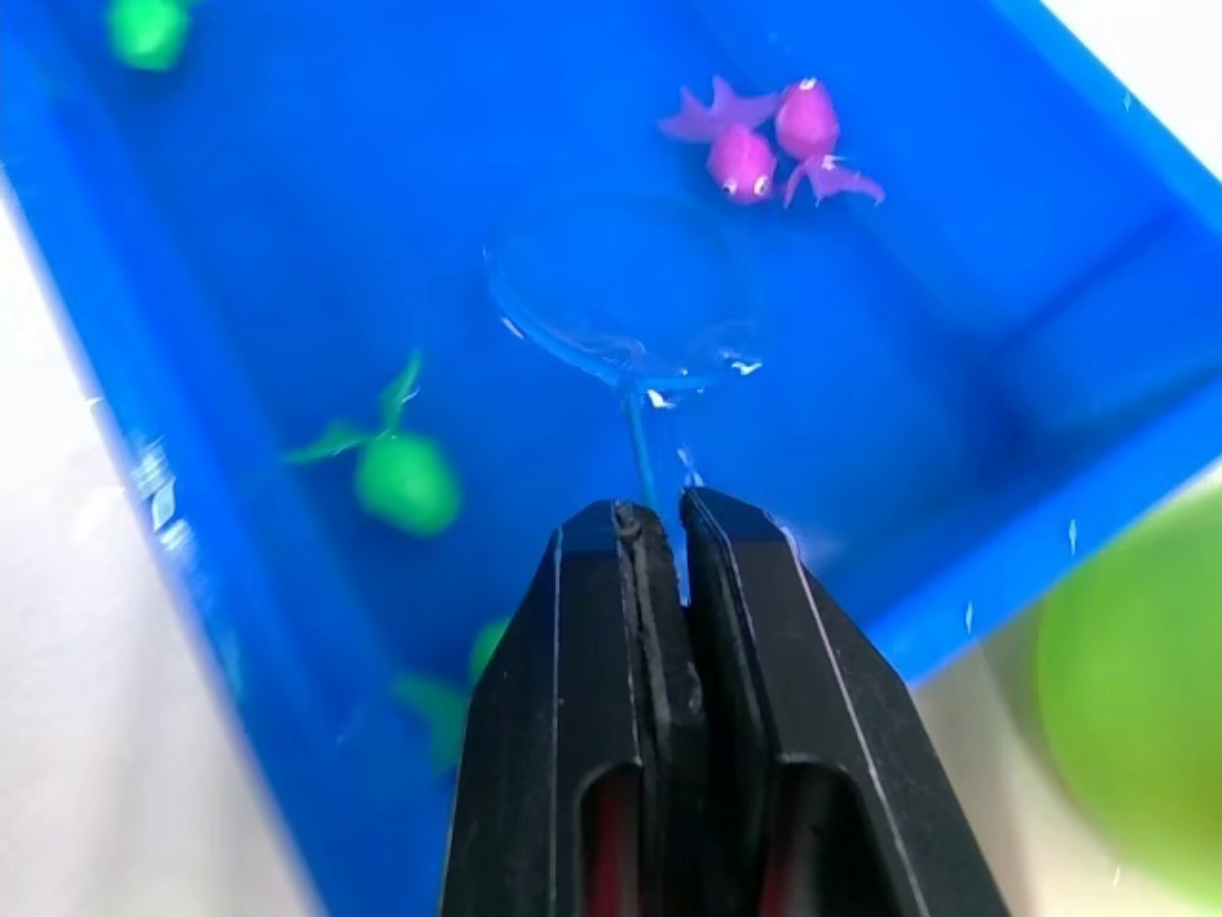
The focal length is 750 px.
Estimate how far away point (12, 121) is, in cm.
12.1
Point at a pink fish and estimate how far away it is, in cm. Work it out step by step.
Position in the image: (808, 125)
Endpoints: (820, 85), (834, 193)
Size in pixels = sqrt((834 - 820)^2 + (193 - 85)^2) = 109 px
Real size: about 2.7 cm
Distance = focal length * real size / size in pixels = 750 * 2.7 / 109 = 18.6 cm
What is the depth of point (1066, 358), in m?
0.17
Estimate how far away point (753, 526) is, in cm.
7.7
